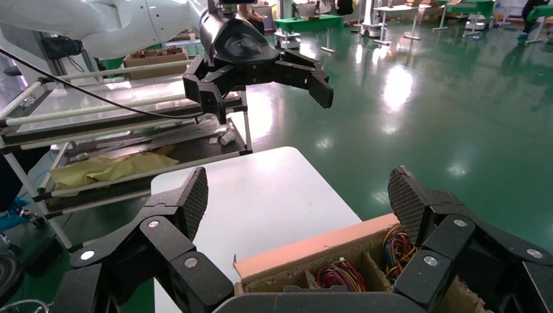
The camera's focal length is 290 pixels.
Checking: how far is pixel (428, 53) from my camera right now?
4.880 meters

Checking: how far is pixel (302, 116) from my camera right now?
3.002 meters

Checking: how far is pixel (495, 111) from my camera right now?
2.978 meters

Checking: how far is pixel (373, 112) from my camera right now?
3.037 meters

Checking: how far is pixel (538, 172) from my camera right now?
2.125 meters

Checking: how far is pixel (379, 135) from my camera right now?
2.634 meters

